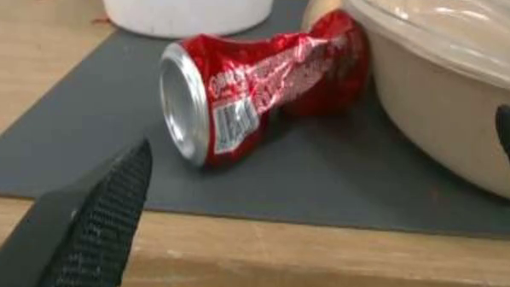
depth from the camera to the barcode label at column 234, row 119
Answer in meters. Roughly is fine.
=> Maybe 0.24 m.
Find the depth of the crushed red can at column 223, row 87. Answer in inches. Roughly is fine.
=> 9 in, roughly.
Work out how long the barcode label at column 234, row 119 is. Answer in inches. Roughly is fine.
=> That's around 1 in.
